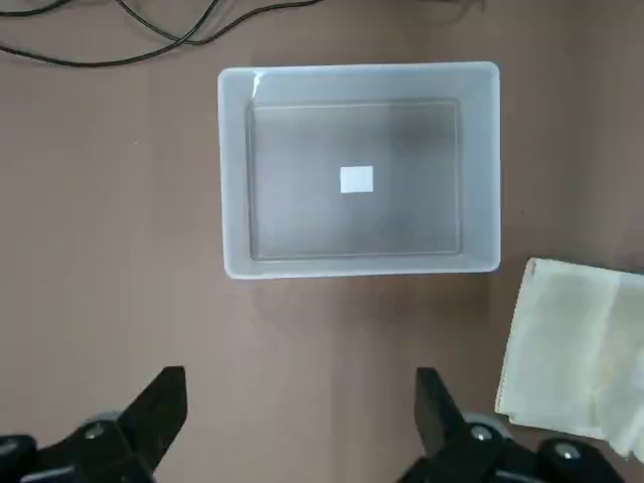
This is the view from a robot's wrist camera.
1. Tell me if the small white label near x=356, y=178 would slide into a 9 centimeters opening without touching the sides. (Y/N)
Y.
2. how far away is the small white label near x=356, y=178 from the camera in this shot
Around 552 millimeters.
